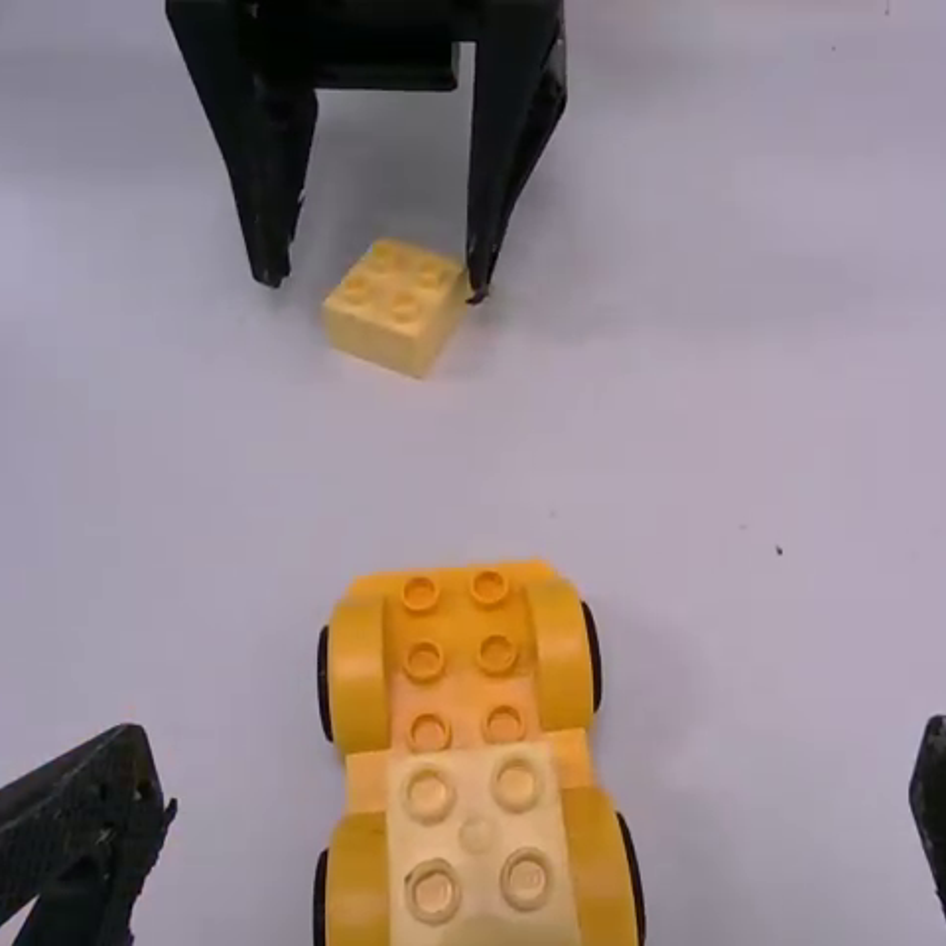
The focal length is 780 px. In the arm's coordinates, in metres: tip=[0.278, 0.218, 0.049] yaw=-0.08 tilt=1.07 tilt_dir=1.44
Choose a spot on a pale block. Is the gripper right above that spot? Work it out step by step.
Pale block: at (473, 848)
Going straight down, the gripper lands at: (518, 841)
Offset right in the picture ≈ -0.008 m
Offset up in the picture ≈ -0.002 m
Picture right, in the arm's axes = (cos(yaw), sin(yaw)) = (cos(-0.08), sin(-0.08)) = (0.997, -0.080)
Picture up, in the arm's axes = (-sin(yaw), cos(yaw)) = (0.080, 0.997)
Move = offset right × picture right + offset up × picture up = -0.008 × (0.997, -0.080) + (-0.002) × (0.080, 0.997) = (-0.008, -0.001) m
New position = tip + move = (0.278, 0.218) + (-0.008, -0.001) = (0.270, 0.217) m
Distance to move = √((-0.008)² + (-0.001)²) = 0.008 m
Lined up (within 0.02 m)? 0.008 < 0.02, so yes
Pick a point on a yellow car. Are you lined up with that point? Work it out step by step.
Yellow car: at (462, 682)
Going straight down, the gripper lands at: (518, 841)
Offset right in the picture ≈ -0.012 m
Offset up in the picture ≈ 0.034 m
Picture right, in the arm's axes = (cos(yaw), sin(yaw)) = (cos(-0.08), sin(-0.08)) = (0.997, -0.080)
Picture up, in the arm's axes = (-sin(yaw), cos(yaw)) = (0.080, 0.997)
Move = offset right × picture right + offset up × picture up = -0.012 × (0.997, -0.080) + 0.034 × (0.080, 0.997) = (-0.009, 0.035) m
New position = tip + move = (0.278, 0.218) + (-0.009, 0.035) = (0.269, 0.253) m
Distance to move = √((-0.009)² + 0.035²) = 0.036 m
Lined up (within 0.02 m)? 0.036 ≥ 0.02, so no
